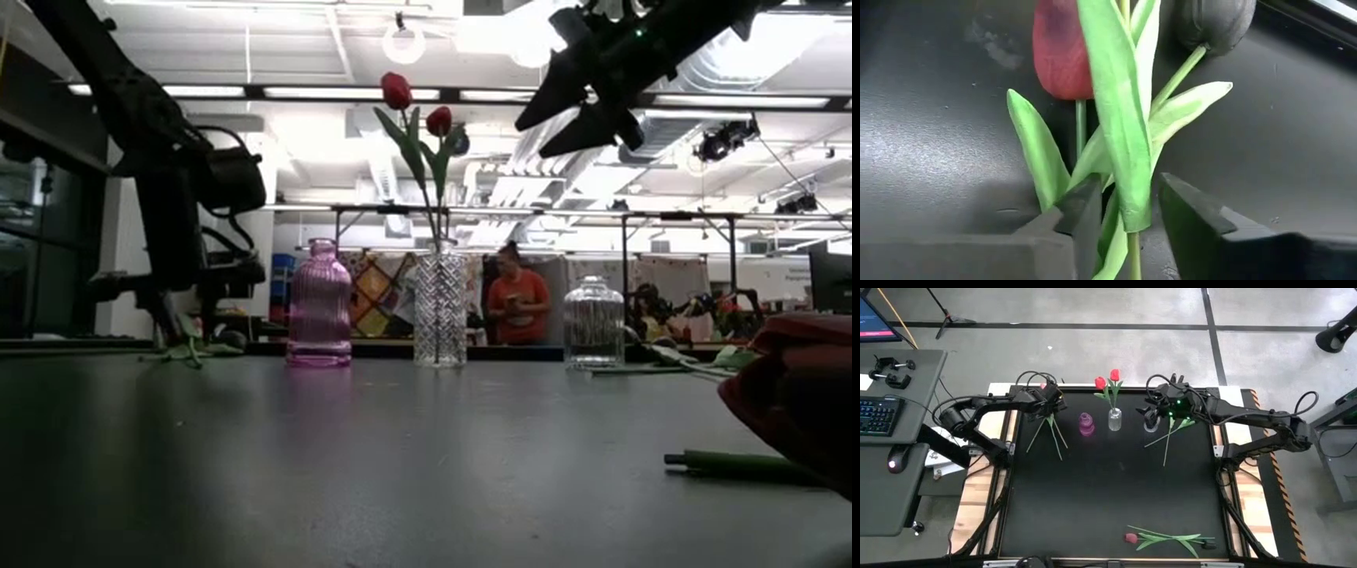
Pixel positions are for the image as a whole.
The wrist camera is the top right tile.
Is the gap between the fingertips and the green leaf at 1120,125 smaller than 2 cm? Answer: no
